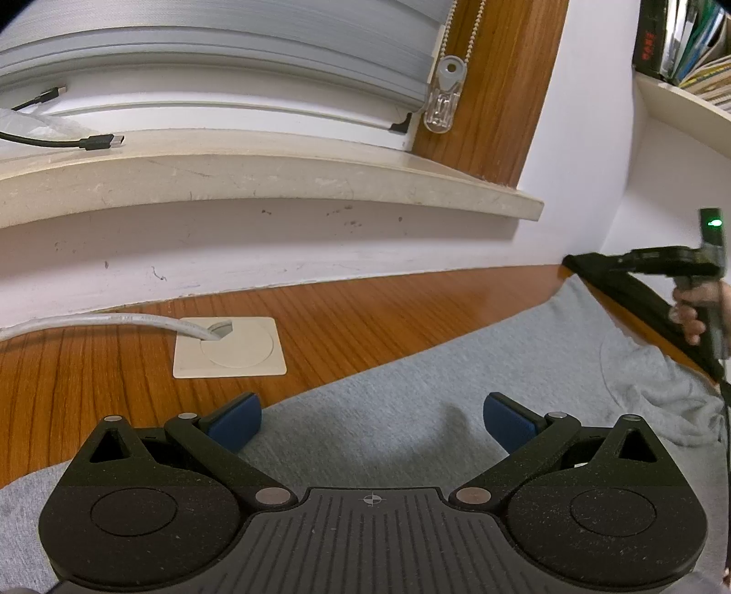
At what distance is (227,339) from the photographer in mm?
204

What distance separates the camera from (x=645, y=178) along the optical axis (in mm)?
612

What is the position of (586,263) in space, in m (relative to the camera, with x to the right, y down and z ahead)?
(0.438, -0.101, 0.596)

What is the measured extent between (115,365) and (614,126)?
79.9 centimetres

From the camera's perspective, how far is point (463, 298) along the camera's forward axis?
0.340 metres

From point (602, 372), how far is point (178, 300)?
0.359 m

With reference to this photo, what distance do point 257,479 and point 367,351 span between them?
16.7 centimetres

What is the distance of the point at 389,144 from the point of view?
356mm

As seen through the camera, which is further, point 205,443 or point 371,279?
point 371,279

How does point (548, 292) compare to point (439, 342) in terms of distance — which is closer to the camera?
point (439, 342)

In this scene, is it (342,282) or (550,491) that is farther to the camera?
(342,282)

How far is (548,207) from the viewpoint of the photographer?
1.512ft

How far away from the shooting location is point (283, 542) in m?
0.046

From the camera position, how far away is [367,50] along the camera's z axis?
25.7cm

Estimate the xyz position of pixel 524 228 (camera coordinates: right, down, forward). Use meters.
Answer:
(0.219, -0.122, 0.449)

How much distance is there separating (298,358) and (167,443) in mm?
130

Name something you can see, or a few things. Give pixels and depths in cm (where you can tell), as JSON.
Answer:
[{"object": "grey knit garment", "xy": [411, 401], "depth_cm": 18.3}, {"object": "black USB cable", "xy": [91, 142]}, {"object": "black cloth", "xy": [640, 297], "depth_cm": 52.7}, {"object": "pale stone windowsill", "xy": [273, 182], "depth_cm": 17.8}, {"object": "square cream cable cover plate", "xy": [228, 349]}]

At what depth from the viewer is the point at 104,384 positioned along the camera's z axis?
143 millimetres
